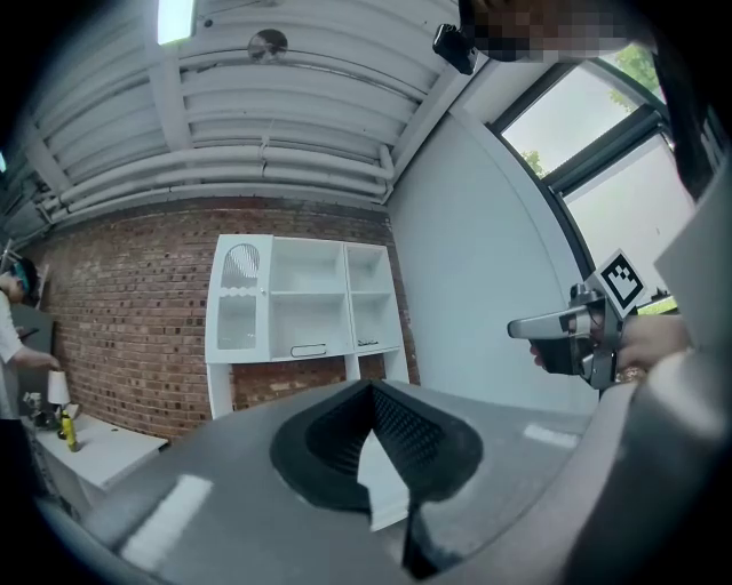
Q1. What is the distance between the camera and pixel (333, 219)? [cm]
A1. 139.9 cm.

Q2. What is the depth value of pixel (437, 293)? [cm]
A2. 112.0 cm.

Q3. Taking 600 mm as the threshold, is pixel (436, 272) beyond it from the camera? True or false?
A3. True.

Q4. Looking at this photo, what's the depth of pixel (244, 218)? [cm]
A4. 111.3 cm.

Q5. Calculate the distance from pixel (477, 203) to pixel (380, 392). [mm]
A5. 1075 mm.

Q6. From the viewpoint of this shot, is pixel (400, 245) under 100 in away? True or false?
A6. True.

